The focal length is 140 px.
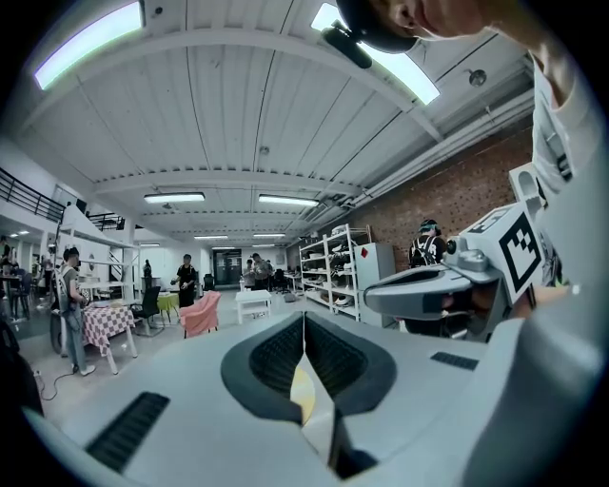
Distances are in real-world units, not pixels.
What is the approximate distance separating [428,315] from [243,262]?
604.8cm

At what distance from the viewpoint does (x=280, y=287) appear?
6.486 m

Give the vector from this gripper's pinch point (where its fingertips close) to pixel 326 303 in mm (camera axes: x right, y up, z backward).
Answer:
(613, -1615, -3619)

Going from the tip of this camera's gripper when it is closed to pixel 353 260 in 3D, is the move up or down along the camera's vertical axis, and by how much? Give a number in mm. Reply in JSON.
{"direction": "down", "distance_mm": 287}

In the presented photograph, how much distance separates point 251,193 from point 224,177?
0.935m

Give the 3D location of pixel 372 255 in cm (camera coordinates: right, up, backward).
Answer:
(116.6, -21.3, -231.4)

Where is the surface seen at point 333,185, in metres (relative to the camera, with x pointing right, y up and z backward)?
(0.605, 1.175, -2.814)

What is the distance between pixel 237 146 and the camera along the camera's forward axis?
1.657 metres

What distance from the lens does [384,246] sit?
237.9 centimetres

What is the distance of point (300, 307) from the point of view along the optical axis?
4126 mm

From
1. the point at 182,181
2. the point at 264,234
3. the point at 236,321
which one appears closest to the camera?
the point at 182,181

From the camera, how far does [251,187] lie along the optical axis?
108.47 inches

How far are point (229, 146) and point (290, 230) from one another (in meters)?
4.351

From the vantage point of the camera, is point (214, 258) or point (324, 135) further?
point (214, 258)

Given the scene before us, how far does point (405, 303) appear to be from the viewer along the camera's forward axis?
0.369ft

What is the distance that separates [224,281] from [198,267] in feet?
3.886

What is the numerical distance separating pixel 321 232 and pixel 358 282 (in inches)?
109.44

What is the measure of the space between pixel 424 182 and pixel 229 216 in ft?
15.081

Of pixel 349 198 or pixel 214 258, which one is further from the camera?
pixel 214 258

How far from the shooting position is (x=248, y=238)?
550.6cm

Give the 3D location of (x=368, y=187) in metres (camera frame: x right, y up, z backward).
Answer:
(1.543, 1.319, -3.148)

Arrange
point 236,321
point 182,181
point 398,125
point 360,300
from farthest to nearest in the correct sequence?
point 236,321, point 360,300, point 182,181, point 398,125

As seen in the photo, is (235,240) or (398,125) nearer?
(398,125)

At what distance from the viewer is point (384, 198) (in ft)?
8.709

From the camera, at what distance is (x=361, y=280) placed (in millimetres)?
2559

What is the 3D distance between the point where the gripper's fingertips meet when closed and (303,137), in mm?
2131

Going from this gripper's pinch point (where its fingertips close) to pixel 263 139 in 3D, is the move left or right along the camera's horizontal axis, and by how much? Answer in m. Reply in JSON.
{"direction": "left", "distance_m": 0.545}
